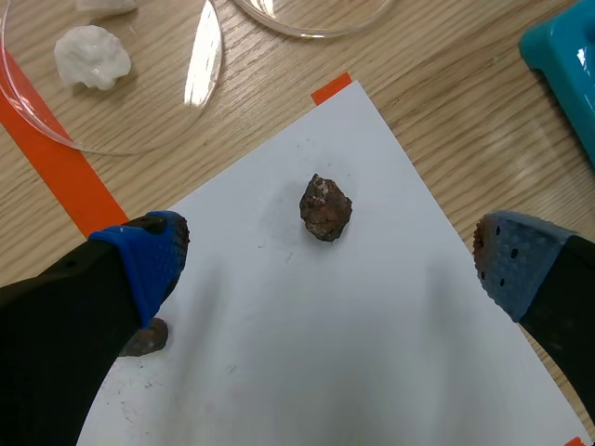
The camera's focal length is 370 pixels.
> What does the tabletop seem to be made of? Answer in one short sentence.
It seems to be made of wood or a wood-look material.
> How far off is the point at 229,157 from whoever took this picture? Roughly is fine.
160mm
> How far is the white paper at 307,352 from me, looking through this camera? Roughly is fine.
166mm
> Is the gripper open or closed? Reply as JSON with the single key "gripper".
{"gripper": "open"}
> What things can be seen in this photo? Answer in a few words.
Brown lumps, white paper, orange tape, clear round dishes, white lumps, a teal object, gripper fingers
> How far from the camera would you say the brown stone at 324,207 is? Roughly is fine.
143mm
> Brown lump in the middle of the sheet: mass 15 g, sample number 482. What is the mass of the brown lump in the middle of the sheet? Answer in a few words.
15 g
